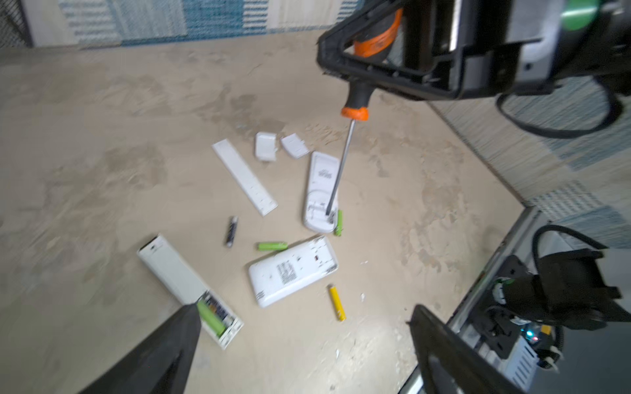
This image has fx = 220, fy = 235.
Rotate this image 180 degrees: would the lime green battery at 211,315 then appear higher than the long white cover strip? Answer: yes
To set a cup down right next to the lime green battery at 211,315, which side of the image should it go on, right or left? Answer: left
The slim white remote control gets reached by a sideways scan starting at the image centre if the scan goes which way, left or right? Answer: left
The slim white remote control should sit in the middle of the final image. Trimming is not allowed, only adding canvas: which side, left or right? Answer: left
